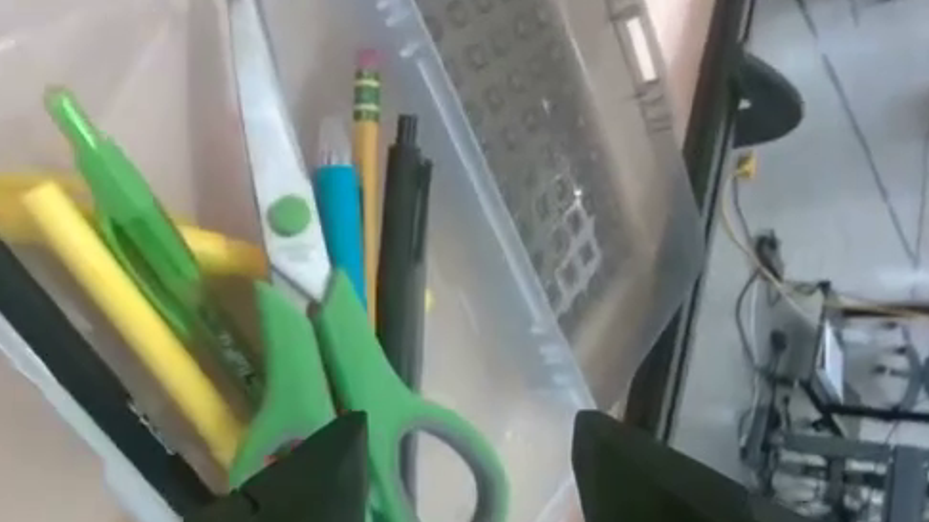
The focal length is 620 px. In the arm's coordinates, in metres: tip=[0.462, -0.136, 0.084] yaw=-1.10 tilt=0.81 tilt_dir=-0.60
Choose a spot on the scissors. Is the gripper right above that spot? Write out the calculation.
Scissors: pixel (329, 373)
Where the gripper would land: (296, 404)
Error right in the picture ≈ 0.011 m
Error up in the picture ≈ 0.007 m
Picture right, in the arm's axes = (cos(yaw), sin(yaw)) = (cos(-1.10), sin(-1.10)) = (0.454, -0.891)
Picture up, in the arm's axes = (-sin(yaw), cos(yaw)) = (0.891, 0.454)
Move = error right × picture right + error up × picture up = 0.011 × (0.454, -0.891) + 0.007 × (0.891, 0.454) = (0.011, -0.007) m
Goal = tip + move = (0.462, -0.136) + (0.011, -0.007) = (0.473, -0.143) m
Length of the move = √(0.011² + (-0.007)²) = 0.013 m
Lined up (within 0.02 m)? 0.013 < 0.02, so yes
